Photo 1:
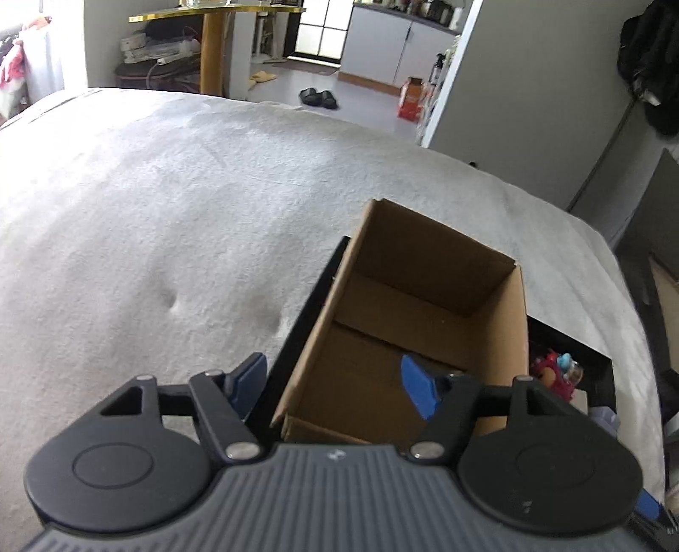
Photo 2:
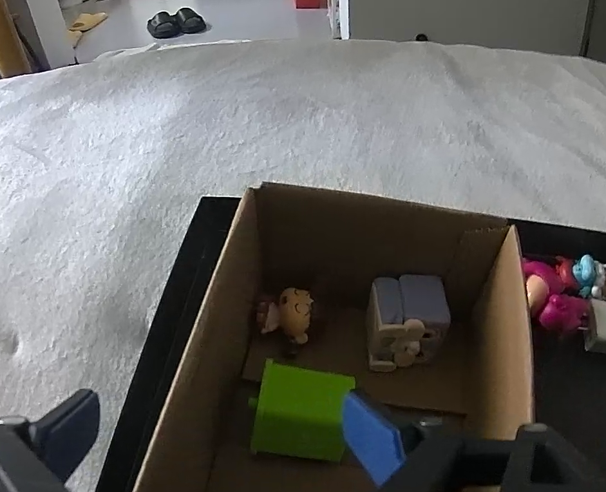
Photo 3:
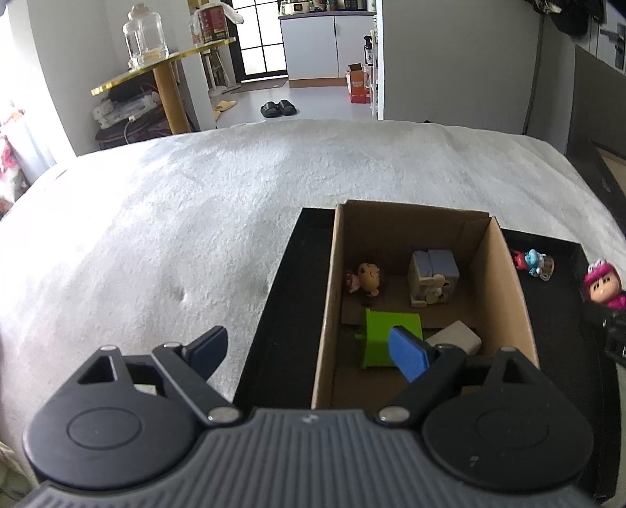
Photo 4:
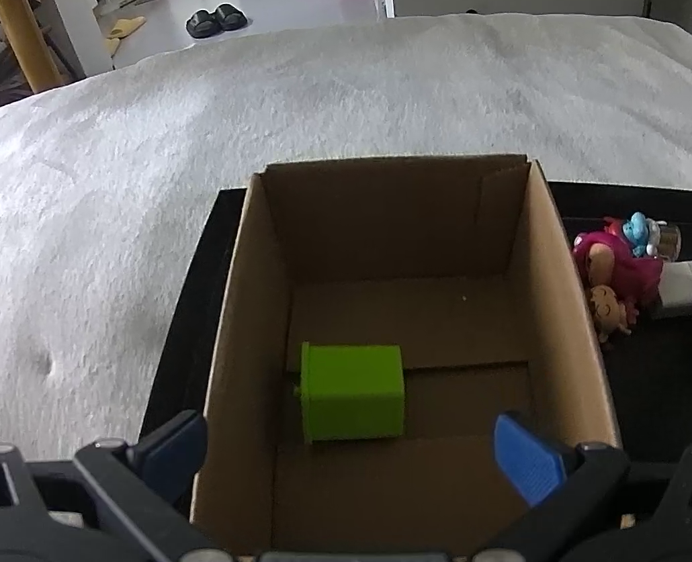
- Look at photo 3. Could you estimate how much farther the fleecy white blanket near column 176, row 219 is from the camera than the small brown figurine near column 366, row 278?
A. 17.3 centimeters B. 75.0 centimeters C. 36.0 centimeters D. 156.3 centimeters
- A.
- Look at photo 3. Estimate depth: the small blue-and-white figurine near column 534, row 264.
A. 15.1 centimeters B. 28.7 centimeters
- B.
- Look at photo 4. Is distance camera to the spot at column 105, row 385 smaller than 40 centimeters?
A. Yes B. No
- A.
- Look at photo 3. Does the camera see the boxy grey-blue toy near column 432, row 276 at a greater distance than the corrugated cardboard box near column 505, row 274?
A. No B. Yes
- B.
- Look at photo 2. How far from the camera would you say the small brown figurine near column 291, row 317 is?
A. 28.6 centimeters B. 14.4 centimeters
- A.
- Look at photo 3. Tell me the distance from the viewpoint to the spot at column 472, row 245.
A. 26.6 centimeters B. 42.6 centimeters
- A.
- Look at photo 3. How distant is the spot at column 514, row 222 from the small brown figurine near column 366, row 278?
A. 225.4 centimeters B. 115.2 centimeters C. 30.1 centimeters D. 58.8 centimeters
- C.
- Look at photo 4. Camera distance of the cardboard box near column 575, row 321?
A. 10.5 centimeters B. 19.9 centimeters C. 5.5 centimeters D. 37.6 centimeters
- B.
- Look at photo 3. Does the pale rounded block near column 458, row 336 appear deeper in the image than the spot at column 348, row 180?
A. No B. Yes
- A.
